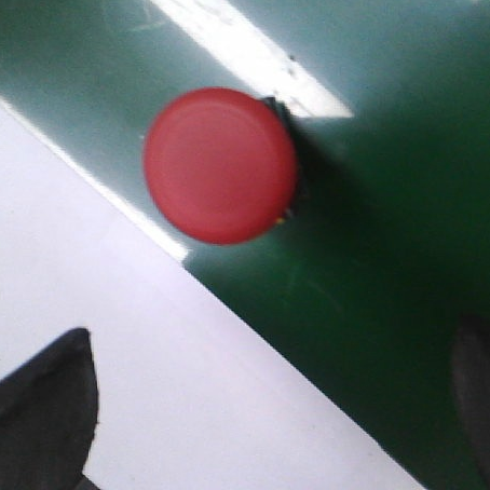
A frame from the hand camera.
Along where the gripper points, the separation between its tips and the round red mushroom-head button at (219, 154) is 0.035 m.
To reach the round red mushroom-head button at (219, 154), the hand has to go left.
